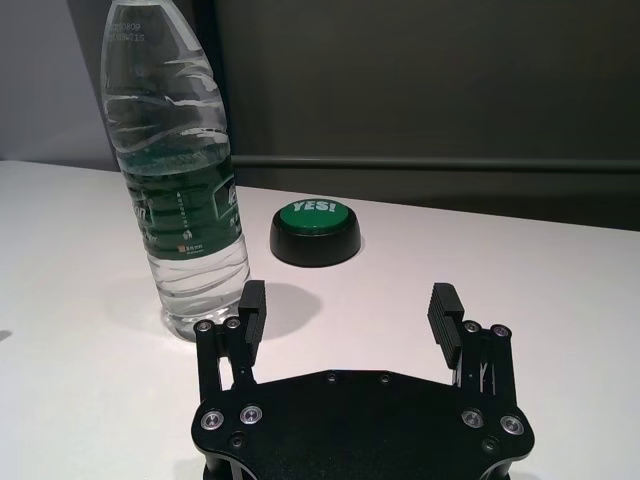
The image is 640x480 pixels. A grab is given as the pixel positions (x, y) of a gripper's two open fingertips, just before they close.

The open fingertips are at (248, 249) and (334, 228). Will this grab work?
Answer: No

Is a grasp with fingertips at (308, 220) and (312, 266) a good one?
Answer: Yes

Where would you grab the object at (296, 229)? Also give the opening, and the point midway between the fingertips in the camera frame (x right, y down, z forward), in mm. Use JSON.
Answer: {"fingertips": [[280, 258], [364, 233]], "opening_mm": 88, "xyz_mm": [2, 1, 364]}

